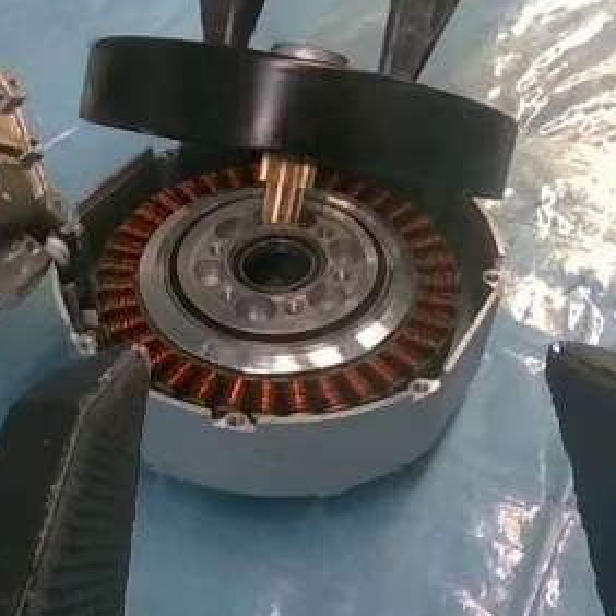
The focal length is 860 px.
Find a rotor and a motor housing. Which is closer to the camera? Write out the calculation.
Rotor: pixel (298, 114), depth ≈ 14.1 cm
Motor housing: pixel (274, 313), depth ≈ 17.2 cm
Comparison: 14.1 < 17.2
Answer: rotor
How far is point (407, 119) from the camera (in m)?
0.144
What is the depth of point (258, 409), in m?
0.157
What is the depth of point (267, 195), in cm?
18.6
